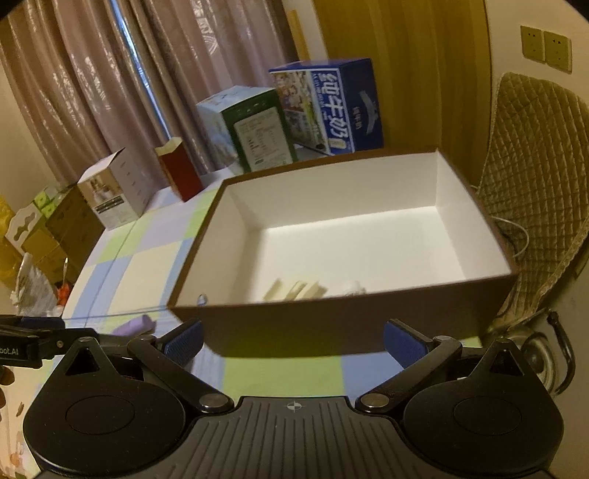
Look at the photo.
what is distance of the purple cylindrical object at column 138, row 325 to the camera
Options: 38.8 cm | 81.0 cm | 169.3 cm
38.8 cm
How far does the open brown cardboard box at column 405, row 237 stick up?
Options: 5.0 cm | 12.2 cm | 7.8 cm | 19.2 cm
12.2 cm
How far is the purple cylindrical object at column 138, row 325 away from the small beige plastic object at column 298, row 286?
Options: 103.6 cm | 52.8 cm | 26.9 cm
26.9 cm
